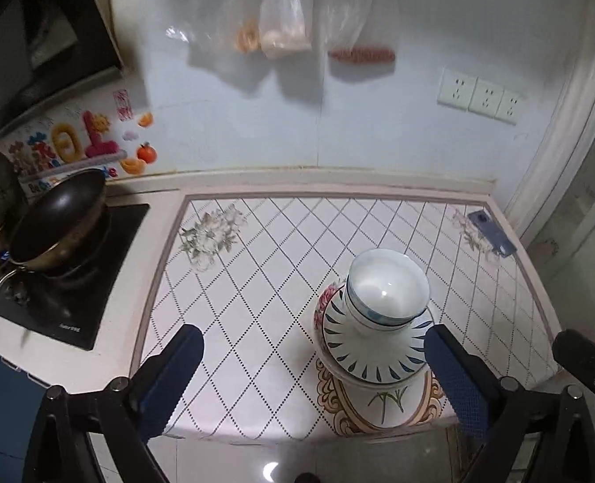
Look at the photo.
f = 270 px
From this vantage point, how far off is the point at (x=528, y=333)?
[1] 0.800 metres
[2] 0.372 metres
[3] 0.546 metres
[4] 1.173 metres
[2]
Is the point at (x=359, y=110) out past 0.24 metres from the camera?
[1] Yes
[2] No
[1]
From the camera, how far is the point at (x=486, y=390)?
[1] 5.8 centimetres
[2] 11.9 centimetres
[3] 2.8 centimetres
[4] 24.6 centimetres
[1]
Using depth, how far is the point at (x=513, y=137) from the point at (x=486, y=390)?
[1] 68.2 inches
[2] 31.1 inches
[2]
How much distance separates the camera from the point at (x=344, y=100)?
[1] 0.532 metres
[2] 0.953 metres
[1]
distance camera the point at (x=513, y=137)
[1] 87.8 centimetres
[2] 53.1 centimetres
[2]
